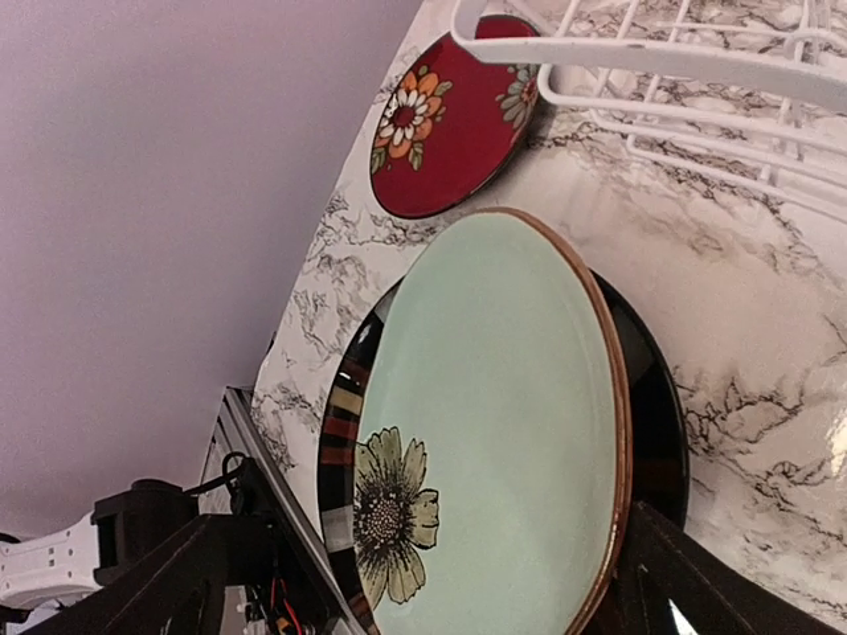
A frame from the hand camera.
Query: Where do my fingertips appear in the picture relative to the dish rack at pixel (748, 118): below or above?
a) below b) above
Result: a
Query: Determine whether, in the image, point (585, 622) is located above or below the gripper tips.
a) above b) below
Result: b
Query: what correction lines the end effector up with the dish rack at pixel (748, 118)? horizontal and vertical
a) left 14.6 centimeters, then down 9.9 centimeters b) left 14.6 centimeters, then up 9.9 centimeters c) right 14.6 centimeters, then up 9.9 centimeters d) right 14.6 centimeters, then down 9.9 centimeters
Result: c
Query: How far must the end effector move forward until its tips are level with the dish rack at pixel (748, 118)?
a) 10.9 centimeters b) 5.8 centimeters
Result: a
